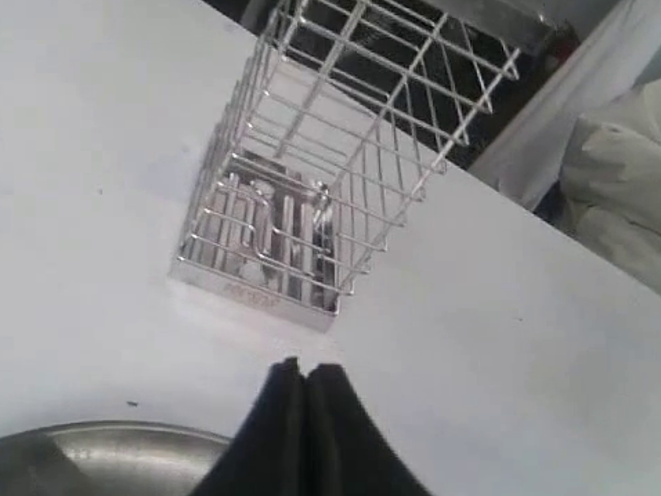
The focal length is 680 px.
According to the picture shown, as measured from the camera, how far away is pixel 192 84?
22.24 inches

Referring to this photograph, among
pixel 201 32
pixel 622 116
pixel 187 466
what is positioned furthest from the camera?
pixel 622 116

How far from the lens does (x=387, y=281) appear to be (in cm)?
49.1

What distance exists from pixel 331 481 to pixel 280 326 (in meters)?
0.309

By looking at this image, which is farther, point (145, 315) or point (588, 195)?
point (588, 195)

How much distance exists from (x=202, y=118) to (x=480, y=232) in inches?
10.76

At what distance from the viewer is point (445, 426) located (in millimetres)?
399

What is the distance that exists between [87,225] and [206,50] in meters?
0.325

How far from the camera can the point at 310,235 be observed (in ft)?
1.548

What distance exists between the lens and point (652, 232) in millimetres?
1388

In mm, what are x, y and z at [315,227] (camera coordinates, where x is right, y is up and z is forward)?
(-10, 15, 484)

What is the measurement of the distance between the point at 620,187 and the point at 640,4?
0.377 meters

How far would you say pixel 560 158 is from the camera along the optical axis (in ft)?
5.158

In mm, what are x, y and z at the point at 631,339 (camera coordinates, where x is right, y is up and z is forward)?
(254, -77, 597)

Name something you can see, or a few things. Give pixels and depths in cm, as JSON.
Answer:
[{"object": "pale jacket", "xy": [647, 194], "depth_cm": 135.7}, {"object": "holder", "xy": [329, 138], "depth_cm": 64.1}]

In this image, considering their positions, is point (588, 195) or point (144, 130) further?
point (588, 195)

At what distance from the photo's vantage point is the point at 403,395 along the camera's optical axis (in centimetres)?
40.1

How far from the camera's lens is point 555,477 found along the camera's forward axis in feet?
1.348
